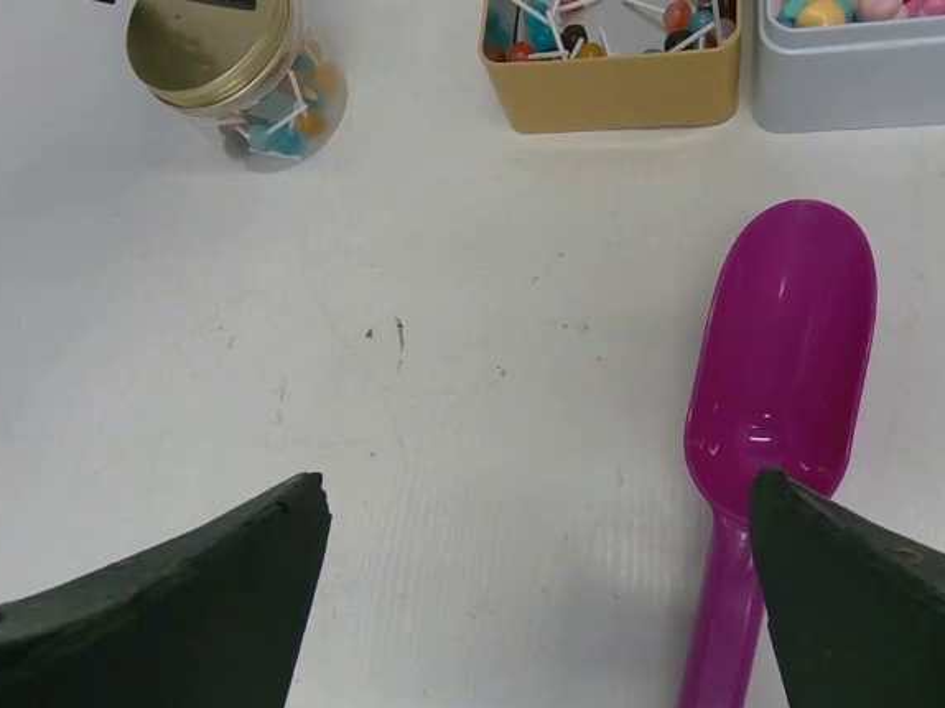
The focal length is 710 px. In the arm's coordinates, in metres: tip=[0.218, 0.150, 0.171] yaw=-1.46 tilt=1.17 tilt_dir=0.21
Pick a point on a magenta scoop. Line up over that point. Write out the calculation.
Magenta scoop: at (786, 346)
Spot straight below the gripper: (627, 544)
Offset right in the image ≈ 0.067 m
Offset up in the image ≈ 0.068 m
Image right, in the arm's axes = (cos(yaw), sin(yaw)) = (cos(-1.46), sin(-1.46)) = (0.111, -0.994)
Image up, in the arm's axes = (-sin(yaw), cos(yaw)) = (0.994, 0.111)
Move = offset right × image right + offset up × image up = 0.067 × (0.111, -0.994) + 0.068 × (0.994, 0.111) = (0.075, -0.059) m
Target = tip + move = (0.218, 0.150) + (0.075, -0.059) = (0.293, 0.091) m
Distance to move = √(0.075² + (-0.059)²) = 0.095 m
Already lined up (within 0.02 m)? 0.095 ≥ 0.02, so no
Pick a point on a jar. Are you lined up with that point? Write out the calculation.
Jar: at (229, 61)
Spot straight below the gripper: (627, 544)
Offset right in the image ≈ -0.164 m
Offset up in the image ≈ 0.214 m
Image right, in the arm's axes = (cos(yaw), sin(yaw)) = (cos(-1.46), sin(-1.46)) = (0.111, -0.994)
Image up, in the arm's axes = (-sin(yaw), cos(yaw)) = (0.994, 0.111)
Move = offset right × image right + offset up × image up = -0.164 × (0.111, -0.994) + 0.214 × (0.994, 0.111) = (0.195, 0.187) m
Target = tip + move = (0.218, 0.150) + (0.195, 0.187) = (0.413, 0.337) m
Distance to move = √(0.195² + 0.187²) = 0.270 m
Lined up (within 0.02 m)? 0.270 ≥ 0.02, so no
